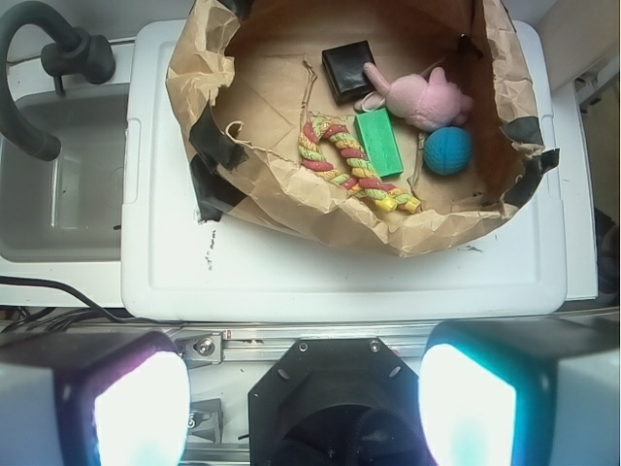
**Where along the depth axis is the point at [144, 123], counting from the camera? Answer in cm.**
29.5 cm

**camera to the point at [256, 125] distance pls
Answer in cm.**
30.1 cm

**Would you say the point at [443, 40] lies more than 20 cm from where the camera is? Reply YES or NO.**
YES

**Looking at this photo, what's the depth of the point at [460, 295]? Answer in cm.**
28.0 cm

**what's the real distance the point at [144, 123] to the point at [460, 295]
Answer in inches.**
13.0 in

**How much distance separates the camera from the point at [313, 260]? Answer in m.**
0.284 m

